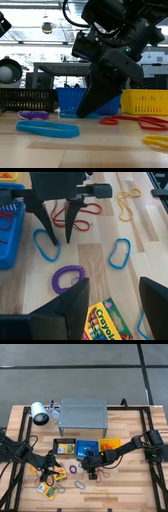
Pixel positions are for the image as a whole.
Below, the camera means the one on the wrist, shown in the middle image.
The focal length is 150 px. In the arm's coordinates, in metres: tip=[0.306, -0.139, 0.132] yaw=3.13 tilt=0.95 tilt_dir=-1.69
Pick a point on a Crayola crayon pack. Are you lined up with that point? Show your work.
Crayola crayon pack: at (104, 321)
Where the gripper would land if lowered vertically: (96, 321)
Error right in the image ≈ 0.011 m
Error up in the image ≈ 0.000 m
Image right, in the arm's axes = (cos(yaw), sin(yaw)) = (cos(3.13), sin(3.13)) = (-1.000, 0.012)
Image up, in the arm's axes = (-sin(yaw), cos(yaw)) = (-0.012, -1.000)
Move = error right × image right + error up × image up = 0.011 × (-1.000, 0.012) + 0.000 × (-0.012, -1.000) = (-0.011, 0.000) m
Goal = tip + move = (0.306, -0.139) + (-0.011, 0.000) = (0.295, -0.139) m
Distance to move = √((-0.011)² + 0.000²) = 0.011 m
Lined up (within 0.02 m)? 0.011 < 0.02, so yes
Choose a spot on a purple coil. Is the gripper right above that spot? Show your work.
Purple coil: at (68, 279)
Where the gripper would land if lowered vertically: (96, 321)
Error right in the image ≈ -0.049 m
Error up in the image ≈ 0.065 m
Image right, in the arm's axes = (cos(yaw), sin(yaw)) = (cos(3.13), sin(3.13)) = (-1.000, 0.012)
Image up, in the arm's axes = (-sin(yaw), cos(yaw)) = (-0.012, -1.000)
Move = error right × image right + error up × image up = -0.049 × (-1.000, 0.012) + 0.065 × (-0.012, -1.000) = (0.048, -0.066) m
Goal = tip + move = (0.306, -0.139) + (0.048, -0.066) = (0.354, -0.205) m
Distance to move = √(0.048² + (-0.066)²) = 0.082 m
Lined up (within 0.02 m)? 0.082 ≥ 0.02, so no
